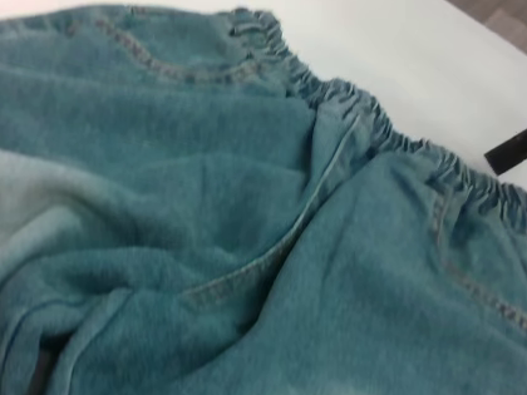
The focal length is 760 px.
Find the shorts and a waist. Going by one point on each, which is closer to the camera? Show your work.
Shorts: at (172, 287), depth ~ 31.2 cm
Waist: at (359, 115), depth ~ 44.1 cm
Compare the depths: 31.2 < 44.1
Closer: shorts
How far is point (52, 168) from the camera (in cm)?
32.5
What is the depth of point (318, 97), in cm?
45.4
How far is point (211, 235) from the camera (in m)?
0.348
